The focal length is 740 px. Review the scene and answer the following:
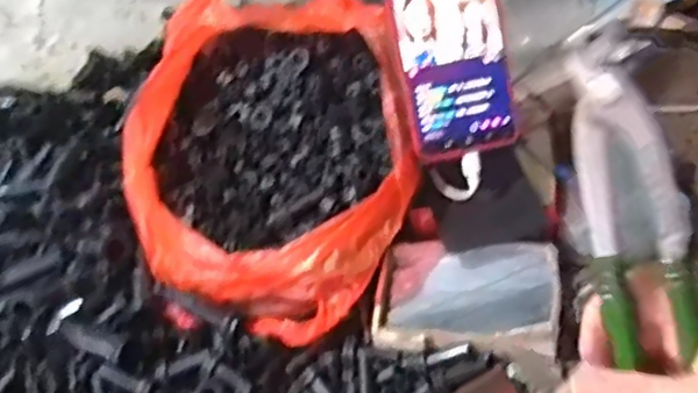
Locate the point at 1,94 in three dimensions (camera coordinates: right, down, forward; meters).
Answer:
(-0.337, -0.100, 0.750)

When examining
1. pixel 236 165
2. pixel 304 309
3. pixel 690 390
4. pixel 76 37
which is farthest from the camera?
pixel 76 37

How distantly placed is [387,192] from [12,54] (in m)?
0.460

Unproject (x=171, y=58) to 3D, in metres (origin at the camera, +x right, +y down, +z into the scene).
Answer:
(-0.136, -0.107, 0.583)

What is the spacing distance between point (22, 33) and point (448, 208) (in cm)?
47.4

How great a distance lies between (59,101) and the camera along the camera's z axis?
2.467 ft

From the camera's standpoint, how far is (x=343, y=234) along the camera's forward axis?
514 millimetres

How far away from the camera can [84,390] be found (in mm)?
523

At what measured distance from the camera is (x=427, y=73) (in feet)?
1.706

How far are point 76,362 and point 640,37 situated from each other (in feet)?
1.977

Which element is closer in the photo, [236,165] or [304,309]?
[304,309]

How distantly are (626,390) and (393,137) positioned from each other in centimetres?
28.4

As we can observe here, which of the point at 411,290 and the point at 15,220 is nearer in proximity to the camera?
the point at 411,290

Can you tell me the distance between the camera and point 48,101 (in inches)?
29.59

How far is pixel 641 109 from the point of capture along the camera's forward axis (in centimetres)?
27.4

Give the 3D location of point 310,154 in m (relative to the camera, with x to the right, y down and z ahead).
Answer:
(-0.029, -0.033, 0.578)

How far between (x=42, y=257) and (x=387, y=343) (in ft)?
0.937

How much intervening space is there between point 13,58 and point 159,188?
0.999 feet

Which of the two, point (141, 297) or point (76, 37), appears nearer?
point (141, 297)

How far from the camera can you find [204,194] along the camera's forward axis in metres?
0.577

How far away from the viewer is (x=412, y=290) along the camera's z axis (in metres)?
0.552

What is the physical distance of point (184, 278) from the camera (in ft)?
1.783

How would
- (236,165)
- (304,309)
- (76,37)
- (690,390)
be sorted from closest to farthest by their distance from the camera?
(690,390)
(304,309)
(236,165)
(76,37)
